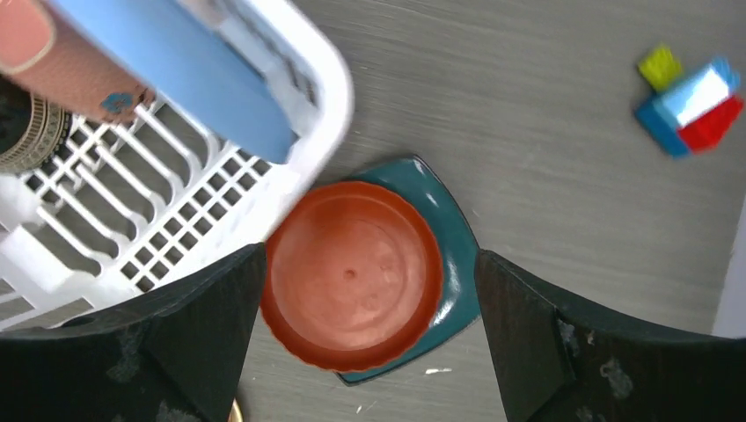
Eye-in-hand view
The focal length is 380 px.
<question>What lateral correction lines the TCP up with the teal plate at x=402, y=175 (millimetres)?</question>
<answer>28 millimetres to the right or so.</answer>
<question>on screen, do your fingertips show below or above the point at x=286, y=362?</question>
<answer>In the shot, the fingertips are above the point at x=286, y=362.</answer>
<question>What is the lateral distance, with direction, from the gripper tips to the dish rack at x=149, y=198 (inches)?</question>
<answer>Approximately 8.6 inches to the left.</answer>
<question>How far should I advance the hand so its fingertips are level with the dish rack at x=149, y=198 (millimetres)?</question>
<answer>That'd be 161 millimetres.</answer>
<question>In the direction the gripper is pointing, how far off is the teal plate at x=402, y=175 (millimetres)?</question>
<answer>Close to 173 millimetres.</answer>
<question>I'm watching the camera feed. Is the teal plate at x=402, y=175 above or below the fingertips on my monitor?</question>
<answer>In the picture, the teal plate at x=402, y=175 is above the fingertips.</answer>
